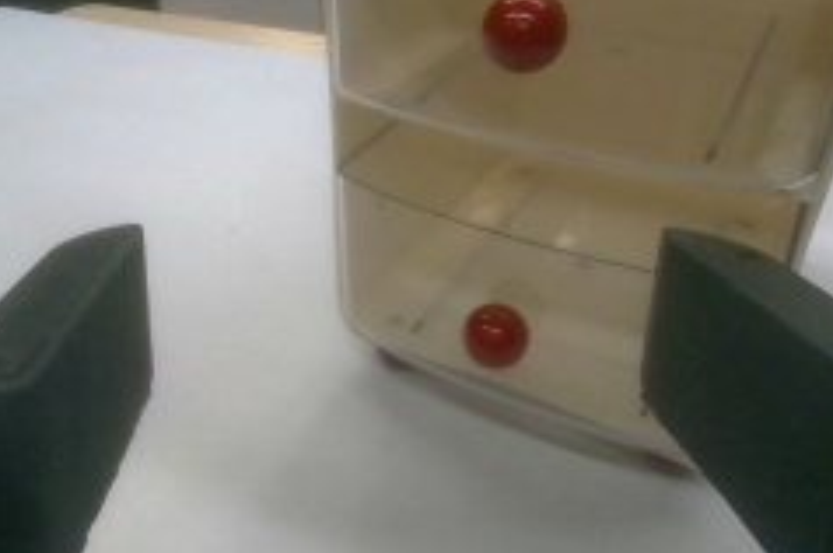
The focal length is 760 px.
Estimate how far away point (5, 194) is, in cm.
39.0
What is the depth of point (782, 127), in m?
0.155
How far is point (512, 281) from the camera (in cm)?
20.5
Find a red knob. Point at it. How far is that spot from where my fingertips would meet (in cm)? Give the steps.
Where the fingertips would meet: at (388, 265), depth ≈ 11.2 cm
Red knob: at (495, 334), depth ≈ 19.5 cm
Forward = object depth − fingertip depth = 19.5 − 11.2 = 8.3 cm
Right of the fingertips ≈ 3.4 cm
Down from the fingertips ≈ 2.3 cm
Straight-line distance = √(forward² + right² + down²) = √(8.3² + 3.4² + 2.3²) = 9.3 cm
